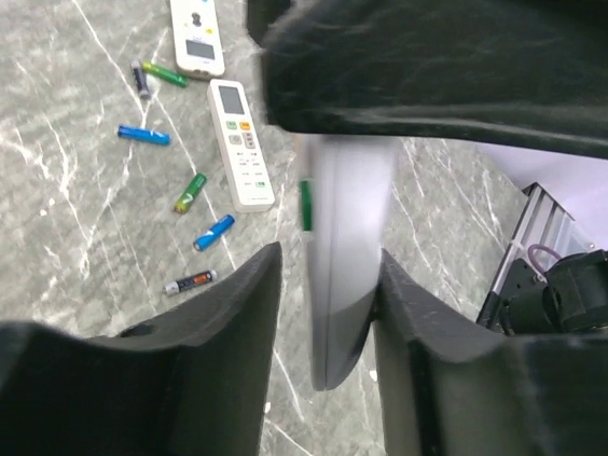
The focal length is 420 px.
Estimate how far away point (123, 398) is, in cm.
4.7
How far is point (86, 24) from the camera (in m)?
0.42
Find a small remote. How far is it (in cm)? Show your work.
Position in the image: (240, 150)
Opposite edges: (221, 150), (257, 140)
Apparent span = sqrt((257 - 221)^2 + (150 - 140)^2) = 37 px
Real span: about 3.8 cm
Depth = focal length * real span / apparent span = 420 * 3.8 / 37 = 43.1 cm
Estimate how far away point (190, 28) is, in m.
0.45
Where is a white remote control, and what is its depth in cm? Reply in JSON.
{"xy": [192, 7], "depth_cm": 47.2}
